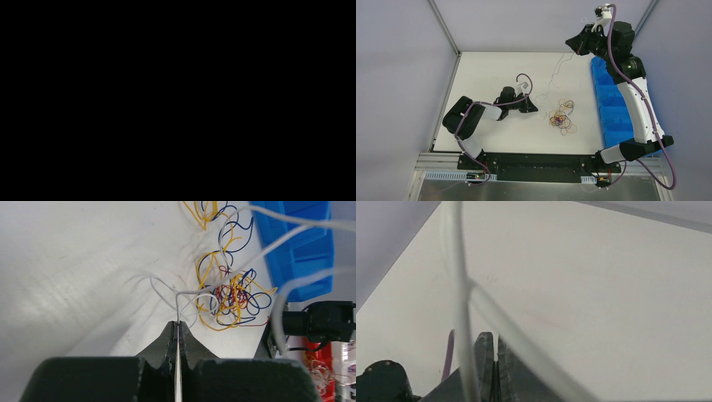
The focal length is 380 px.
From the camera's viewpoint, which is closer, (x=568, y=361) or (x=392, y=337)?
(x=568, y=361)

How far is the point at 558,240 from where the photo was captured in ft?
2.441

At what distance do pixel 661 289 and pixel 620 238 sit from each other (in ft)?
0.428

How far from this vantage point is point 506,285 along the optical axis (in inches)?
28.81

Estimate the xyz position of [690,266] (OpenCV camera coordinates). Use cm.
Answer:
(25.2, -5.9, 63.6)

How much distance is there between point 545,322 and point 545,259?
0.134 meters

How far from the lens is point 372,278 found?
0.890 meters

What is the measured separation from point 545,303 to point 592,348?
12.3 centimetres

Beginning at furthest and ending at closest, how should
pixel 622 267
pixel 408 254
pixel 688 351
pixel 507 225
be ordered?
1. pixel 408 254
2. pixel 507 225
3. pixel 622 267
4. pixel 688 351

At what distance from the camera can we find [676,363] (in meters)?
0.571

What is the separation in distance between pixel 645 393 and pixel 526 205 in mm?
459

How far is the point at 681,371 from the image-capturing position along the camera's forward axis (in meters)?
0.563

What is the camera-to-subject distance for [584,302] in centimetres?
66.3

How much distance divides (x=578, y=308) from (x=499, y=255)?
21.4 cm

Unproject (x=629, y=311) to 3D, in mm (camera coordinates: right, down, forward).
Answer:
(153, 15, 630)

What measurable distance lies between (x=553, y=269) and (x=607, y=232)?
0.403ft

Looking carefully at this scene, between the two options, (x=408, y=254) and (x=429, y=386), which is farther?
(x=408, y=254)

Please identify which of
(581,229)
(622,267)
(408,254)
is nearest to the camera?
(622,267)

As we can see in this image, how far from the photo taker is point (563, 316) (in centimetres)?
66.1

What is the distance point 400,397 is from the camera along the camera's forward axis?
42.8cm

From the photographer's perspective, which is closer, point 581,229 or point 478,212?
point 581,229

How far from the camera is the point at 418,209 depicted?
0.925m

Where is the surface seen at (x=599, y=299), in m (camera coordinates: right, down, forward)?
(0.108, -0.005, 0.657)
